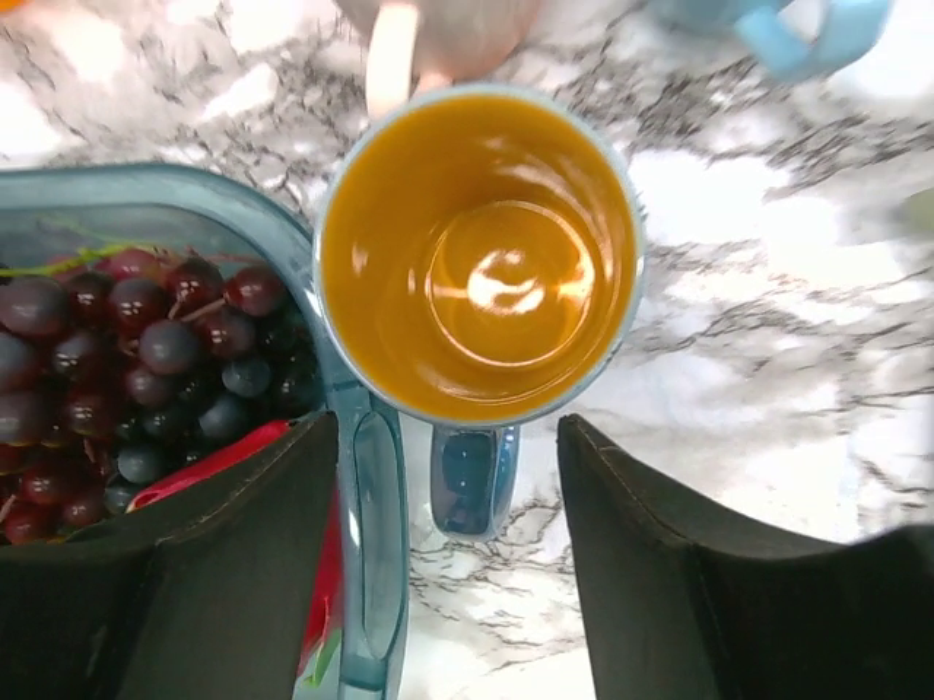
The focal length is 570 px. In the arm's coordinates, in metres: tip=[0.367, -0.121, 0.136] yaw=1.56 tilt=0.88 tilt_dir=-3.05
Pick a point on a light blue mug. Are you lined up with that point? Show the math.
Light blue mug: at (854, 22)
Spot straight below the gripper: (446, 428)
Gap right in the image ≈ 0.104 m
Gap up in the image ≈ 0.102 m
Image right, in the arm's axes = (cos(yaw), sin(yaw)) = (cos(1.56), sin(1.56)) = (0.011, 1.000)
Image up, in the arm's axes = (-sin(yaw), cos(yaw)) = (-1.000, 0.011)
Move = gap right × image right + gap up × image up = 0.104 × (0.011, 1.000) + 0.102 × (-1.000, 0.011) = (-0.101, 0.105) m
Target = tip + move = (0.367, -0.121) + (-0.101, 0.105) = (0.266, -0.016) m
Distance to move = √((-0.101)² + 0.105²) = 0.146 m
Lined up (within 0.02 m)? 0.146 ≥ 0.02, so no
